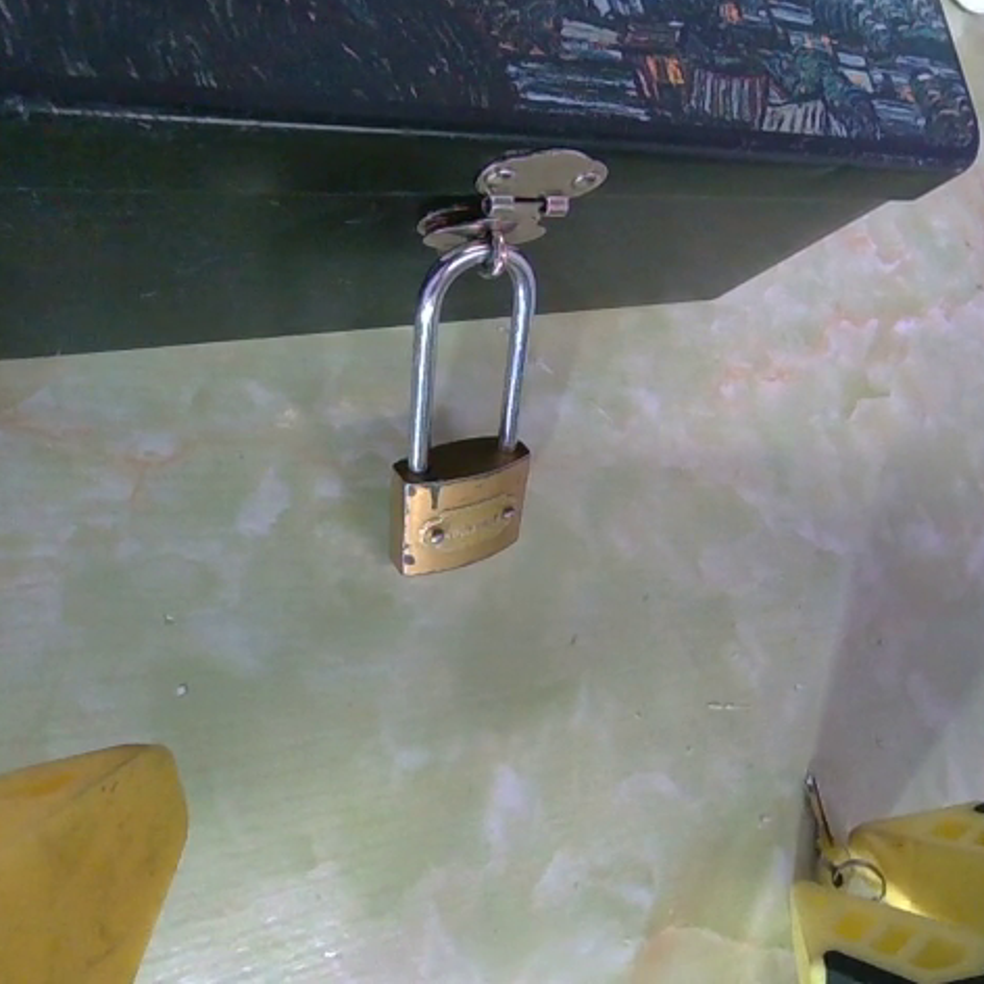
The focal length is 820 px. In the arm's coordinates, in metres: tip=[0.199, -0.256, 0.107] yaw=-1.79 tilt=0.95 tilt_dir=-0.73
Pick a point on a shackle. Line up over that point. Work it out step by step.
Shackle: at (490, 255)
Going straight down, the gripper lands at: (338, 725)
Gap right in the image ~ 0.001 m
Gap up in the image ~ 0.079 m
Image right, in the arm's axes = (cos(yaw), sin(yaw)) = (cos(-1.79), sin(-1.79)) = (-0.217, -0.976)
Image up, in the arm's axes = (-sin(yaw), cos(yaw)) = (0.976, -0.217)
Move = gap right * image right + gap up * image up = 0.001 * (-0.217, -0.976) + 0.079 * (0.976, -0.217) = (0.077, -0.018) m
New position = tip + move = (0.199, -0.256) + (0.077, -0.018) = (0.276, -0.274) m
Length of the move = sqrt(0.077**2 + (-0.018)**2) = 0.079 m
Lined up already (within 0.02 m)? 0.079 >= 0.02, so no
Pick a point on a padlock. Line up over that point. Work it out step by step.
Padlock: at (459, 493)
Going straight down, the gripper lands at: (338, 725)
Gap right in the image ~ 0.013 m
Gap up in the image ~ 0.046 m
Image right, in the arm's axes = (cos(yaw), sin(yaw)) = (cos(-1.79), sin(-1.79)) = (-0.217, -0.976)
Image up, in the arm's axes = (-sin(yaw), cos(yaw)) = (0.976, -0.217)
Move = gap right * image right + gap up * image up = 0.013 * (-0.217, -0.976) + 0.046 * (0.976, -0.217) = (0.042, -0.023) m
New position = tip + move = (0.199, -0.256) + (0.042, -0.023) = (0.241, -0.279) m
Length of the move = sqrt(0.042**2 + (-0.023)**2) = 0.048 m
Lined up already (within 0.02 m)? 0.048 >= 0.02, so no
